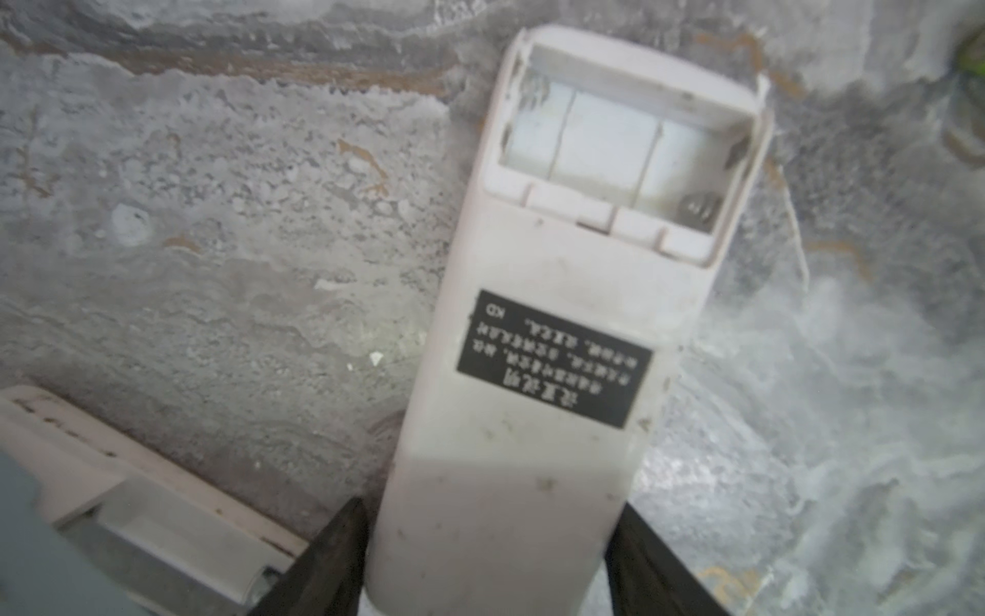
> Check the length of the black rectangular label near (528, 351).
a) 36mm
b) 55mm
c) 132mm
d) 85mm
a
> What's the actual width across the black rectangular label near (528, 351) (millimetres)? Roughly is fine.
16mm
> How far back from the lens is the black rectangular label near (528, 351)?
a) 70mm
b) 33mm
a
